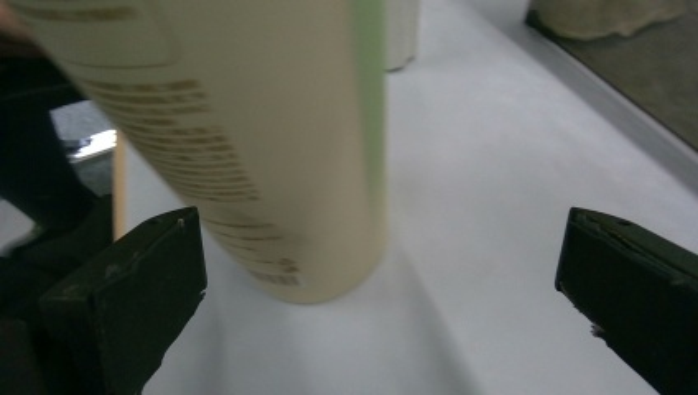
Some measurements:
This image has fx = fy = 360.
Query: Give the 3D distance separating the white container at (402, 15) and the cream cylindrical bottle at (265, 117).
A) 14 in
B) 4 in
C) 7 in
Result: C)
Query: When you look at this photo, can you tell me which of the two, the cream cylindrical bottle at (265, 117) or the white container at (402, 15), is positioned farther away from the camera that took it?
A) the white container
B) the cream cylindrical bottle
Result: A)
